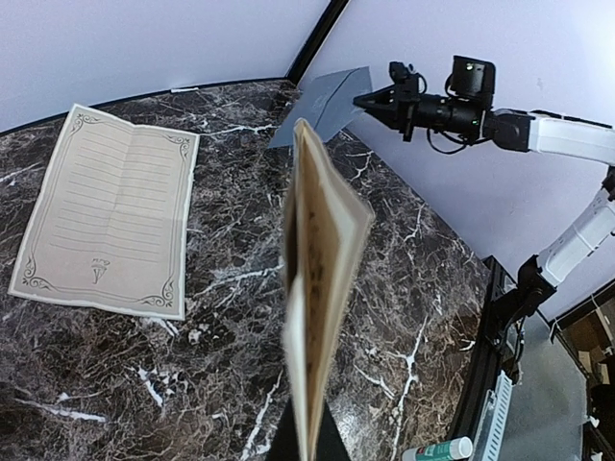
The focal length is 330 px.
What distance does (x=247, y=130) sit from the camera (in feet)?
1.866

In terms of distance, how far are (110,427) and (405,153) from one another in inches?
31.97

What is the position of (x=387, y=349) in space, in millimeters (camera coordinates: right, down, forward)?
(118, 157, 413)

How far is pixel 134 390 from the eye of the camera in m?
0.244

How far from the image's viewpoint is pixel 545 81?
52.6 centimetres

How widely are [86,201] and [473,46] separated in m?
0.787

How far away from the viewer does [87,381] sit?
0.743ft

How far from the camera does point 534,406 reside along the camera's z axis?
48.0 cm

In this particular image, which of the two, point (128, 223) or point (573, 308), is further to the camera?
point (573, 308)

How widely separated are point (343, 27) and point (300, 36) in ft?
0.384

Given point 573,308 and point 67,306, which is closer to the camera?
point 67,306

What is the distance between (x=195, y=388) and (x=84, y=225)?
0.210 metres

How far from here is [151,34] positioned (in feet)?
1.416

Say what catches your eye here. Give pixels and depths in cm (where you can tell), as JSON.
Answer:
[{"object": "tan sheet", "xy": [106, 221], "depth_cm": 32.7}, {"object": "letter", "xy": [322, 279]}, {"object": "envelope", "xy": [327, 101]}]

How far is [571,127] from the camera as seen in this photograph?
1.177 ft

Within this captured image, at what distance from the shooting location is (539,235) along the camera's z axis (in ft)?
2.175

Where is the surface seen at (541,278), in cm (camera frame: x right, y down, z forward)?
(44.1, 8.5, 48.6)

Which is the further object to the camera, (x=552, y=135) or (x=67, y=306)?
(x=552, y=135)
